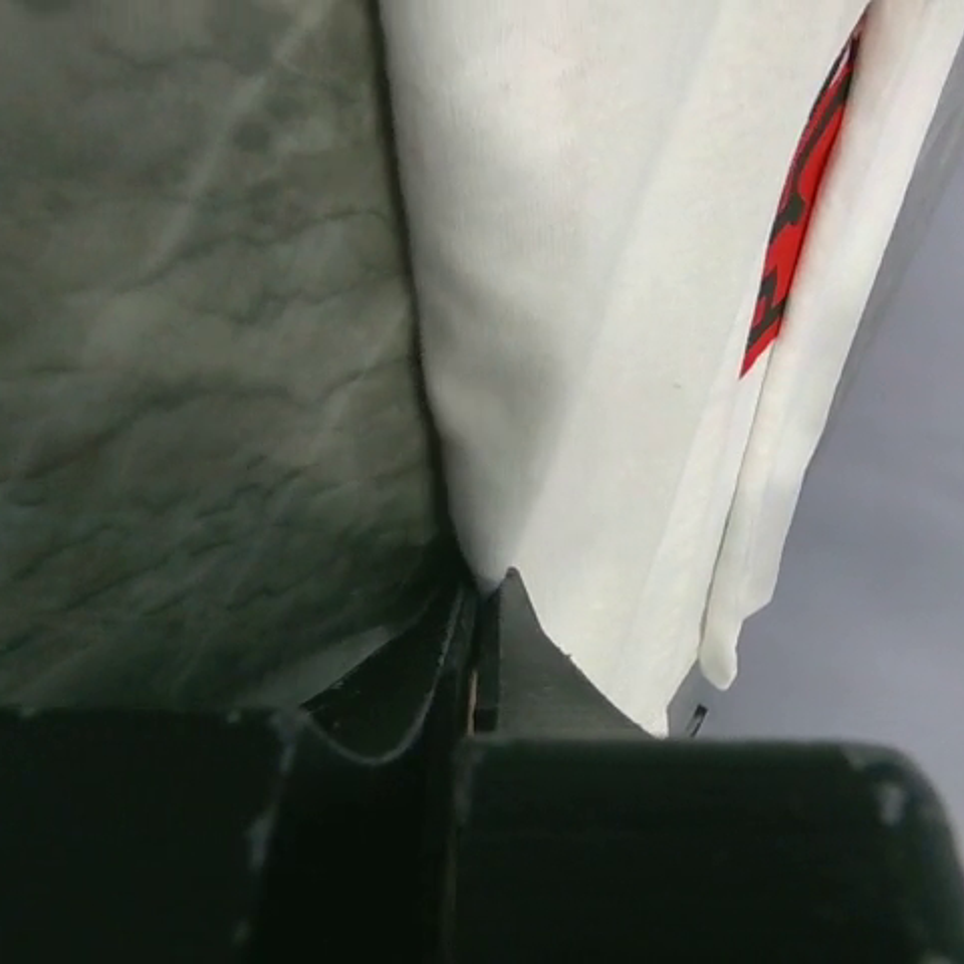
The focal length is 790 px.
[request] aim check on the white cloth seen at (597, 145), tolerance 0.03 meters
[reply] No.
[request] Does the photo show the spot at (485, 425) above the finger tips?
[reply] Yes.
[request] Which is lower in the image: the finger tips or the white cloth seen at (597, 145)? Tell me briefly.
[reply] The finger tips are lower in the image.
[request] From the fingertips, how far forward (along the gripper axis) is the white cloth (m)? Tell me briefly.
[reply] 0.028 meters.
